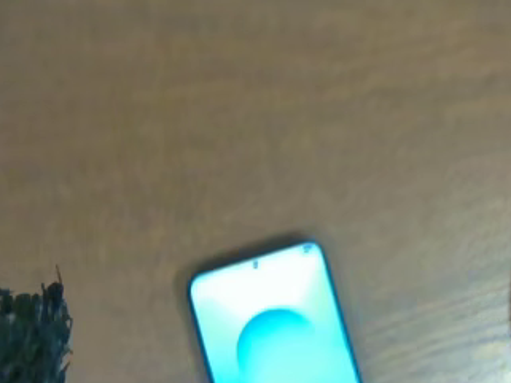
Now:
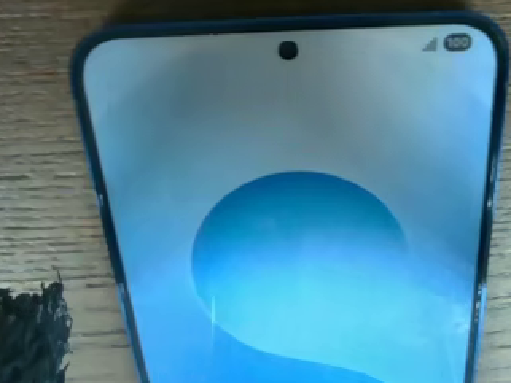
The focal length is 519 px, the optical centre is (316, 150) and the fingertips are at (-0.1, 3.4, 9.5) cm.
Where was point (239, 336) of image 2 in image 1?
out of view
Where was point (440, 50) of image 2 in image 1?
[303, 253]
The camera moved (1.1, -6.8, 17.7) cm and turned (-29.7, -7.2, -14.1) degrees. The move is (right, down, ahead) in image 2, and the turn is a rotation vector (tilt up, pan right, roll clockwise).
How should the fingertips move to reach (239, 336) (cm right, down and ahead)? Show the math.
Same point in image 1: out of view, so can't triangulate
Depth by eye ≈ 11.2 cm
Right of the camera = (x - centre x) * depth / focal length = (239 - 316) * 11.2 / 519 = -1.7 cm
Down from the camera = (y - centre y) * depth / focal length = (336 - 150) * 11.2 / 519 = 4.0 cm
Offset = (right, down, depth) - fingertips = (-1.7, 4.0, 11.2) - (-0.1, 3.4, 9.5) = (-1.6, 0.6, 1.7) cm
Between the fingers? maybe
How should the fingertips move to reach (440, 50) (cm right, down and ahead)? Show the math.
Same point in image 1: (303, 253)
Lens distortion: small
With the camera's turn undone = (303, 253) rotated by (29.7, 7.2, 14.1) degrees = (379, -19)
Disparity in y = -19 - 50 = -69 px
Pixels from centre = -19 - 150 = -169 px
Depth = (focal length * move down - pixels from centre * move ahead) / disparity = (519 * (-6.8) - (-169) * 17.7) / (-69) = (-3529.2 - (-2991.3)) / (-69) = -537.9 / (-69) = 7.8 cm
Right of the camera = (x - centre x) * depth / focal length = (440 - 316) * 7.8 / 519 = 1.9 cm
Down from the camera = (y - centre y) * depth / focal length = (50 - 150) * 7.8 / 519 = -1.5 cm
Offset = (right, down, depth) - fingertips = (1.9, -1.5, 7.8) - (-0.1, 3.4, 9.5) = (2.0, -4.9, -1.7) cm
Between the fingers? no
